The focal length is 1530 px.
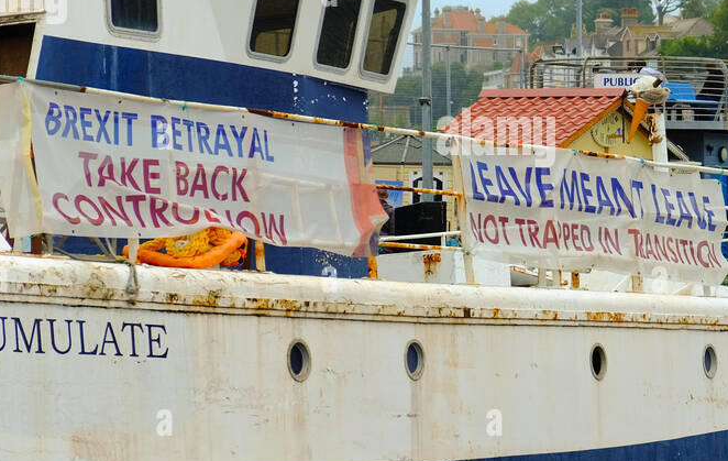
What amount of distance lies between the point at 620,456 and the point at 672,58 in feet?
62.0

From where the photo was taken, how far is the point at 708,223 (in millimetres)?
11507

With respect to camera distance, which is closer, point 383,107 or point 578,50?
point 383,107

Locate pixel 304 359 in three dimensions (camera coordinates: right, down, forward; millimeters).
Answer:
(-322, 696, 8370)

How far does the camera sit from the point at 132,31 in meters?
9.38

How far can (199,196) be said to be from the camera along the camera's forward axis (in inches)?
329

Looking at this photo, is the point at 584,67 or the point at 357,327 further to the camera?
the point at 584,67

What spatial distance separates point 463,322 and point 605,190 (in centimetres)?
201

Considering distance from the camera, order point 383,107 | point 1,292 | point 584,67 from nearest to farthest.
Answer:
point 1,292 < point 383,107 < point 584,67

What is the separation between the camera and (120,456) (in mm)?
7604

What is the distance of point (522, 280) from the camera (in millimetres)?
12590

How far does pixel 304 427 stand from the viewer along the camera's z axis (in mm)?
8356

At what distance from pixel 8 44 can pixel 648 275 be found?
4.65 m

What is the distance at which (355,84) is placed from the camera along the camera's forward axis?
10.7 meters

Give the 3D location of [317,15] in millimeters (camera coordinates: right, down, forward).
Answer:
(-314, -1445, 10342)

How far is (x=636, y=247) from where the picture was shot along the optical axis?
35.5ft

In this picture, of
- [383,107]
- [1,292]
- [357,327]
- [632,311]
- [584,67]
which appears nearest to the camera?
[1,292]

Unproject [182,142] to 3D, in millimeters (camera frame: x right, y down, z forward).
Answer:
(-974, -474, 8331)

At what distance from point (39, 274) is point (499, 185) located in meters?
3.61

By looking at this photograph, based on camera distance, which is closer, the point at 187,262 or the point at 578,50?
the point at 187,262

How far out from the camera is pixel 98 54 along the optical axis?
9206mm

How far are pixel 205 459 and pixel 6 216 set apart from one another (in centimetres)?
158

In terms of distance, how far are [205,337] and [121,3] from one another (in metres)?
2.47
